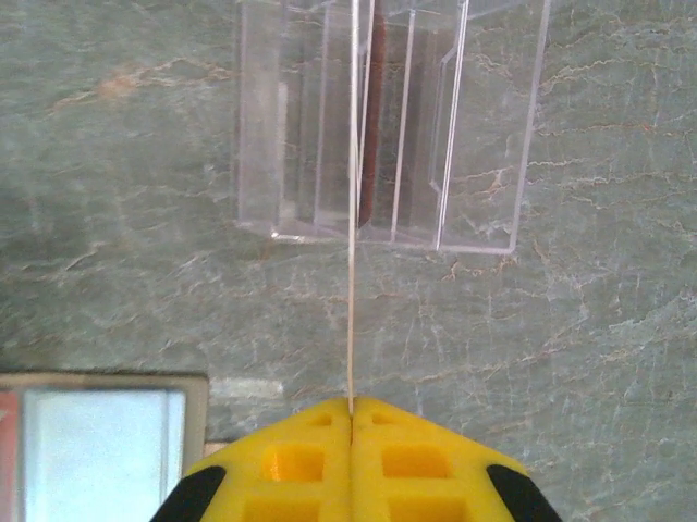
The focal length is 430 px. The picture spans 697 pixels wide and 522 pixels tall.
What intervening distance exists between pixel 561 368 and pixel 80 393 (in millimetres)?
284

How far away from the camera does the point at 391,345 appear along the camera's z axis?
0.814ft

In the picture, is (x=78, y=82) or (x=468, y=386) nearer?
(x=78, y=82)

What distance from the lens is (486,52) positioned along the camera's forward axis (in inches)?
8.81

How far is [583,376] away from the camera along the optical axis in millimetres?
290

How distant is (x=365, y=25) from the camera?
20.6 centimetres

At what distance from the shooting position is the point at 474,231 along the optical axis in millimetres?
245

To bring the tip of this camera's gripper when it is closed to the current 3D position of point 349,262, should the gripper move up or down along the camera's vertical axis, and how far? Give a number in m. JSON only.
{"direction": "up", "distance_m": 0.032}

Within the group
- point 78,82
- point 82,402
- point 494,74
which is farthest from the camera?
point 494,74

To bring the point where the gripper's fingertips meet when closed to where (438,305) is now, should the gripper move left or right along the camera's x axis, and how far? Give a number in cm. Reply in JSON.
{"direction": "right", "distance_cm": 5.0}

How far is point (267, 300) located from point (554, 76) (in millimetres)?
202

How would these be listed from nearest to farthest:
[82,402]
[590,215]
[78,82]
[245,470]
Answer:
[245,470] → [78,82] → [82,402] → [590,215]

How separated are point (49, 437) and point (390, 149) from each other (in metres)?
0.221

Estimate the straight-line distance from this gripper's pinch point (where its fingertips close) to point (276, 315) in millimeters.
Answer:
140

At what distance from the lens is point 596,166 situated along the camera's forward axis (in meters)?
0.256

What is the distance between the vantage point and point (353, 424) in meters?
0.077

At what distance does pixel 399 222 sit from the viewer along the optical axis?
9.15 inches

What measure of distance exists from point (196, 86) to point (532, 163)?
184mm

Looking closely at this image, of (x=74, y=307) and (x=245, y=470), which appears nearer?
(x=245, y=470)

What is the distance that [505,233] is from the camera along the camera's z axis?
0.250 meters

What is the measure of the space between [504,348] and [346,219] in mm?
133

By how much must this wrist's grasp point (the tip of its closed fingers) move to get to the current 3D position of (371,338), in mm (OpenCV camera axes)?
(11, 11, 151)

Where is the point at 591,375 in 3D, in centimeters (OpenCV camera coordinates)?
(16.5, 8.2, 29.2)

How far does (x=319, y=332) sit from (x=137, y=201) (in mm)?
113

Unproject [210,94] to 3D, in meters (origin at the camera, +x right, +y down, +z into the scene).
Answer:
(-0.066, -0.076, 0.197)

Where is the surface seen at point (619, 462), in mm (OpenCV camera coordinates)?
(201, 155, 317)

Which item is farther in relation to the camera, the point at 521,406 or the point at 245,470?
the point at 521,406
